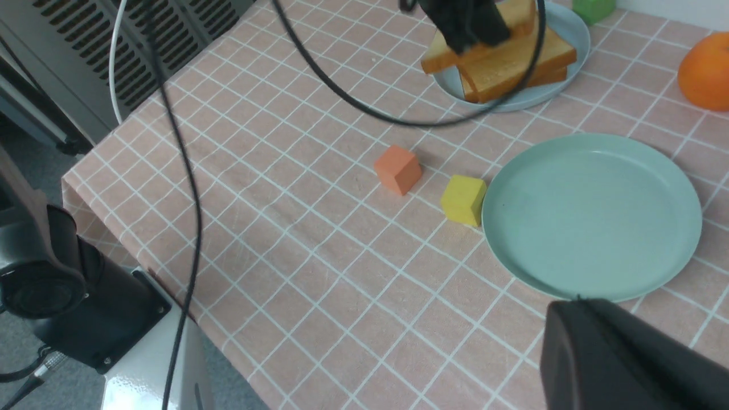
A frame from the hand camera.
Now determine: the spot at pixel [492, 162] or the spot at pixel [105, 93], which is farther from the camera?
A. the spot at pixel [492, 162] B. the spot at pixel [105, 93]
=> B.
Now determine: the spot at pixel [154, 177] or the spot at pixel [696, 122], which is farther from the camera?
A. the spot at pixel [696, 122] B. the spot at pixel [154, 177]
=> B.
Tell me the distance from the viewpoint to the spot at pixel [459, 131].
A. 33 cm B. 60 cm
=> B.
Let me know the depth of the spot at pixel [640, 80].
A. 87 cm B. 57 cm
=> B.
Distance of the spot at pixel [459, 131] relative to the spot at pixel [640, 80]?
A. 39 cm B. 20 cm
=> B.
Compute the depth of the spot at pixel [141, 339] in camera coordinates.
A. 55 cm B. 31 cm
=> A.
